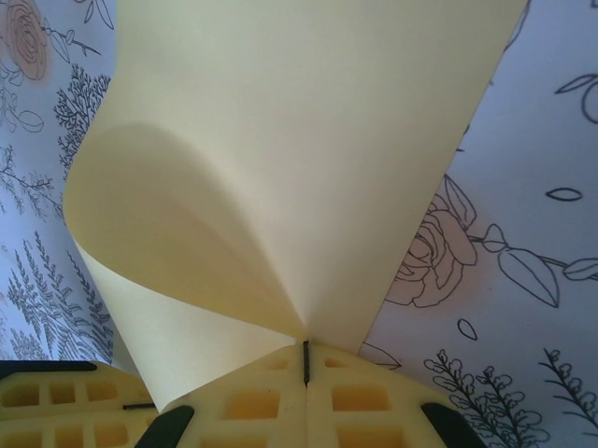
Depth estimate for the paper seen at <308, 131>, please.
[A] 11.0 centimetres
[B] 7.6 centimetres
B
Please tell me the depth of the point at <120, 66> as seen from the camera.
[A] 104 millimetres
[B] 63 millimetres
A
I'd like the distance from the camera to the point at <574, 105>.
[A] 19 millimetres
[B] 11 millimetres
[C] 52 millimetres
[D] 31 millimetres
C
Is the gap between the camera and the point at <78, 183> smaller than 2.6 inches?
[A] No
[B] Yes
A
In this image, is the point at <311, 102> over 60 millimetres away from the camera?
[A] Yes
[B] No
A
